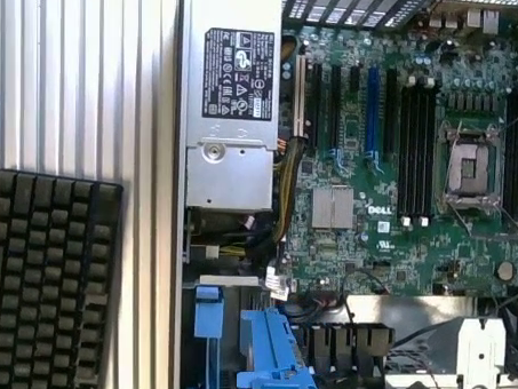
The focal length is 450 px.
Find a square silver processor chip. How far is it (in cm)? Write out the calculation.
Pixel: (331, 203)
Opposite edges: (332, 228), (333, 186)
Apparent size = √((333 − 332)² + (228 − 186)²) = 42 px
Physical size ≈ 4.4 cm
Depth = focal length × physical size ÷ apparent size = 450 × 4.4 ÷ 42 = 47.1 cm
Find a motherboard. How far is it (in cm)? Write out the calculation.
Pixel: (420, 183)
Opposite edges: (411, 295), (415, 31)
Apparent size = √((415 − 411)² + (295 − 31)²) = 264 px
Physical size ≈ 29.1 cm
Depth = focal length × physical size ÷ apparent size = 450 × 29.1 ÷ 264 = 49.6 cm
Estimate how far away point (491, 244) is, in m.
0.508
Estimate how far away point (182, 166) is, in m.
0.321
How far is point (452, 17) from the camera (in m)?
0.475
